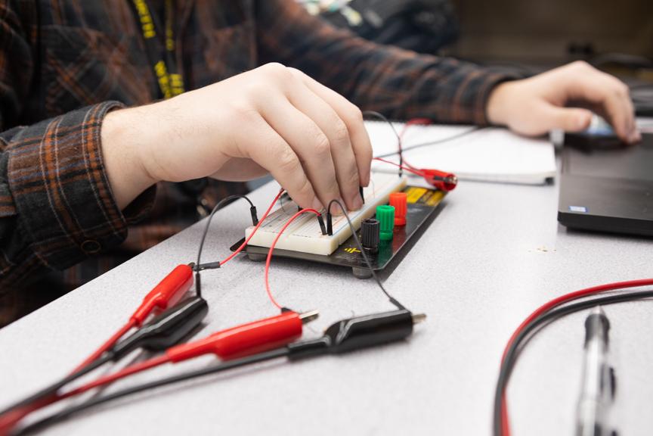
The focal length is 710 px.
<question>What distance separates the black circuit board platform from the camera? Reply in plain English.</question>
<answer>Looking through the camera, the black circuit board platform is about 396 mm away.</answer>
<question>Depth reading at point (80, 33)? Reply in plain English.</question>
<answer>In this image, the depth of point (80, 33) is roughly 568 mm.</answer>
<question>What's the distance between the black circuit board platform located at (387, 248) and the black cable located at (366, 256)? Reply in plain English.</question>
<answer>Straight-line distance, the black circuit board platform located at (387, 248) to the black cable located at (366, 256): 25 mm.</answer>
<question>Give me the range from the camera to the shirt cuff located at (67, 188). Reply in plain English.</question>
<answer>The scene depth at the shirt cuff located at (67, 188) is 415 mm.</answer>
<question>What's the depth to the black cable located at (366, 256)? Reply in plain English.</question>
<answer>In this image, the depth of the black cable located at (366, 256) is roughly 375 mm.</answer>
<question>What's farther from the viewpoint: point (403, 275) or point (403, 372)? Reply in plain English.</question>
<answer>Of point (403, 275) and point (403, 372), the camera is farther from point (403, 275).</answer>
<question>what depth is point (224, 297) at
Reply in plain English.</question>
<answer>Point (224, 297) appears at a camera distance of 364 mm.</answer>
